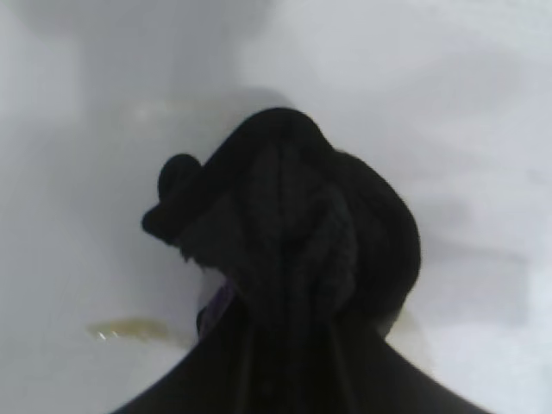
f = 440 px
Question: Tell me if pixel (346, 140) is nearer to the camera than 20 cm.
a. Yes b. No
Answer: a

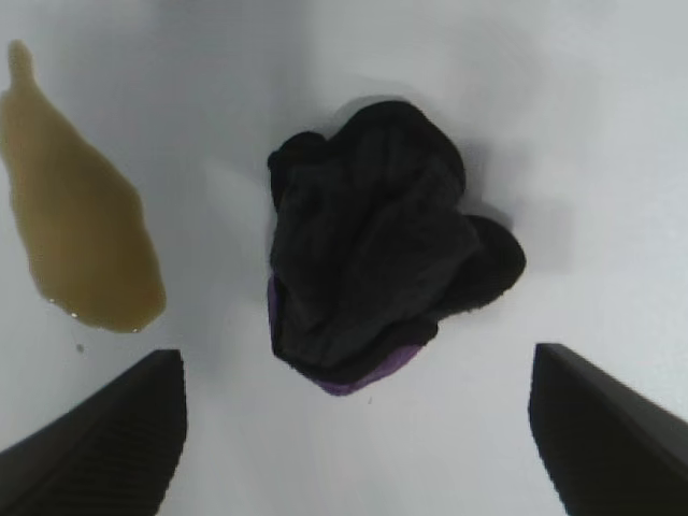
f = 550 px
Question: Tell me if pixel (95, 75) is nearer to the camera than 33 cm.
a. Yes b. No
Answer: a

